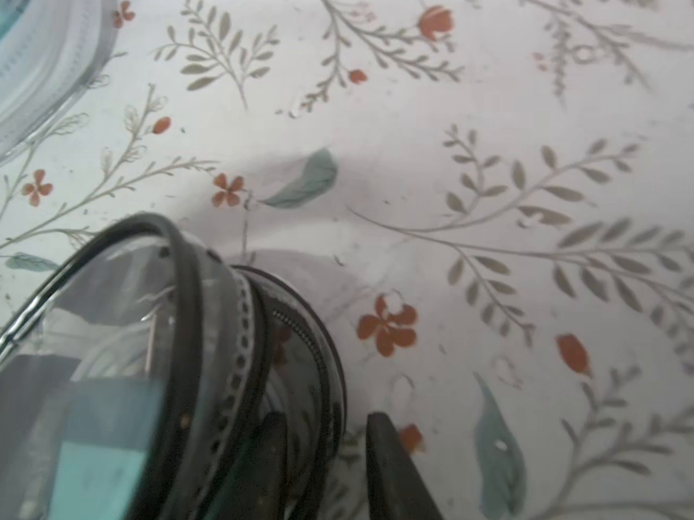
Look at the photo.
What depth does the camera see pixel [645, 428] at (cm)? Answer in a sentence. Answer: I'd estimate 9.4 cm.
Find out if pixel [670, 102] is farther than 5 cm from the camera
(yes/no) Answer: yes
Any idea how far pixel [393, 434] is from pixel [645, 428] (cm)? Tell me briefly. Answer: Best guess: 6.3 cm.
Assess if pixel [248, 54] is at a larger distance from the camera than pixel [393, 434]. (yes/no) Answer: yes
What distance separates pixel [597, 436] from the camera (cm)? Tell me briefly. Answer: Close to 9.6 cm.
